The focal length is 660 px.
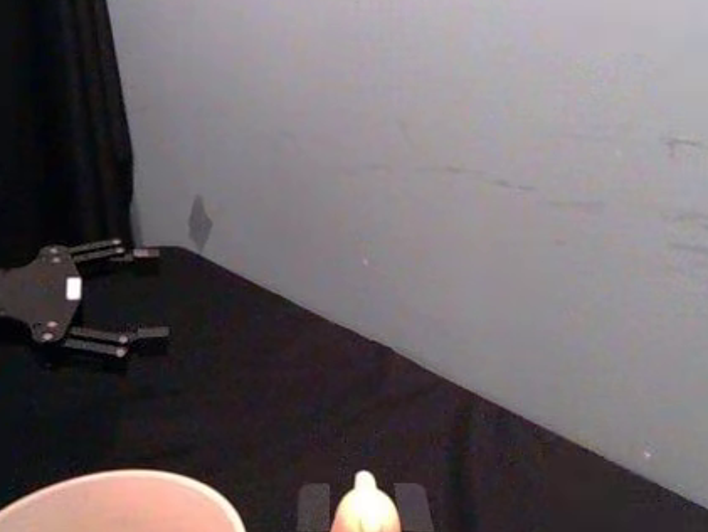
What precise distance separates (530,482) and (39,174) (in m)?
0.849

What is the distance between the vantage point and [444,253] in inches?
21.69

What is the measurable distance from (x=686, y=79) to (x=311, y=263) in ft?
1.344

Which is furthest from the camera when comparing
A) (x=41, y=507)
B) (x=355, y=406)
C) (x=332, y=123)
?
(x=332, y=123)

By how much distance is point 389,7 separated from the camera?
0.538 meters

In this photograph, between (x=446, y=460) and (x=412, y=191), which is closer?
(x=446, y=460)

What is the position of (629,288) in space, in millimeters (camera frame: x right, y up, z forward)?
(177, -15, 430)

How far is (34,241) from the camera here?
996 mm

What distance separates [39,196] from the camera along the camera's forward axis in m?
0.986

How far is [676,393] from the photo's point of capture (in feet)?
1.376

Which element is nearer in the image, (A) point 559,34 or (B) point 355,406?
(A) point 559,34

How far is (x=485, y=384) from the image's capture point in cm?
54.5

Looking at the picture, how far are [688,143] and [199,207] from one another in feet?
2.075

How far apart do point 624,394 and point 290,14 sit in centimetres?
44.9

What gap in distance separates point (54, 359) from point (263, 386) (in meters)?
0.210

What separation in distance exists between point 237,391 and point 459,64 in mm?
313

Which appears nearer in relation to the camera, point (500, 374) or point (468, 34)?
point (468, 34)

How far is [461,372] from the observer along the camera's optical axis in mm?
563

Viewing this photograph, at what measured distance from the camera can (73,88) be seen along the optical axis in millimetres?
949

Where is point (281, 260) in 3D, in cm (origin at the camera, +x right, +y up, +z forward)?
(-8.2, 0.6, 74.8)

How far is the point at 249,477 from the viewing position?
0.450 meters

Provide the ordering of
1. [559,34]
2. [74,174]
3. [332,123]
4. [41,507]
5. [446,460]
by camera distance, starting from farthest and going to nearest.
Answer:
[74,174], [332,123], [446,460], [559,34], [41,507]

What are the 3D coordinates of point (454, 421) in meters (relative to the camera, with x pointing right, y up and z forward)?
(0.076, -0.119, 0.502)
